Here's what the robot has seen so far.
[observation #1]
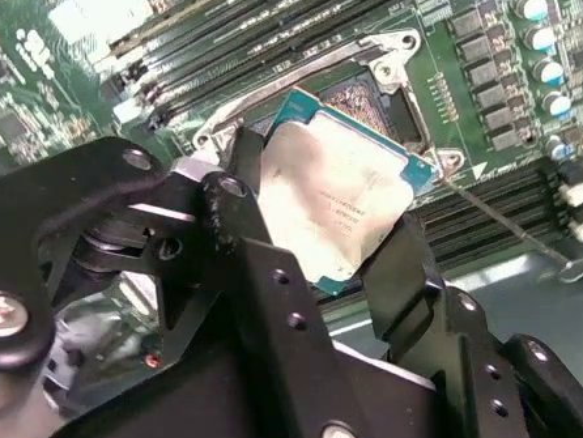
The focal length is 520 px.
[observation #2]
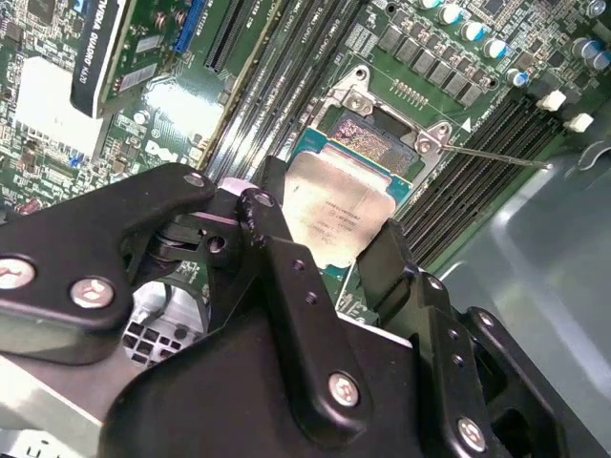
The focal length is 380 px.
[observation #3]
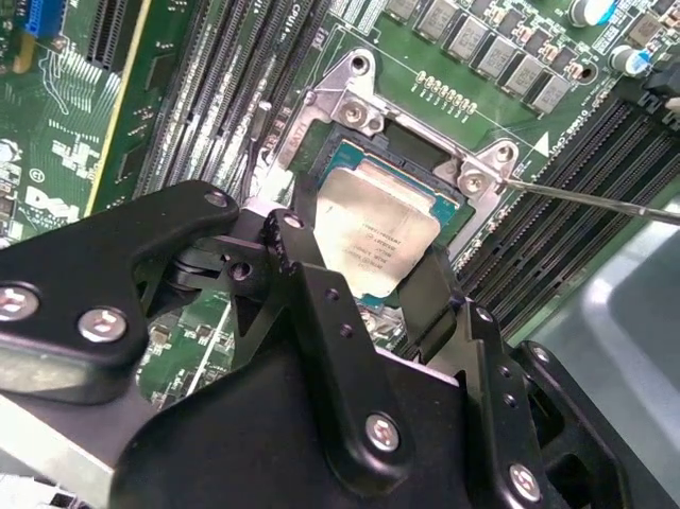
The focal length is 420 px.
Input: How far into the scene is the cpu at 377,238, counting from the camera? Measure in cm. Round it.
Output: 15
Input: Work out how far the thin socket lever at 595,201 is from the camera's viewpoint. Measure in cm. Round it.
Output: 11
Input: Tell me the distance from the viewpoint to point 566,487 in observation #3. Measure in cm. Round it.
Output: 9
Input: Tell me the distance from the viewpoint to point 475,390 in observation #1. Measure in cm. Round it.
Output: 9
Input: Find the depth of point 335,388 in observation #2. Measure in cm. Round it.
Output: 6
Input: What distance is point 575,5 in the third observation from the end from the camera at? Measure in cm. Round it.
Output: 19
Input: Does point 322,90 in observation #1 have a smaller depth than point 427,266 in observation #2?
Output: Yes.
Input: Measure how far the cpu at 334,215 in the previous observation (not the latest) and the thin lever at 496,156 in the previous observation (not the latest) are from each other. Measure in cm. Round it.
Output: 12
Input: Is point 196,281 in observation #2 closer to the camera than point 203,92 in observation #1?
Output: No.
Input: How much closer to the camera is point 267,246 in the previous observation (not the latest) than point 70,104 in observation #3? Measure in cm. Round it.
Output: 5
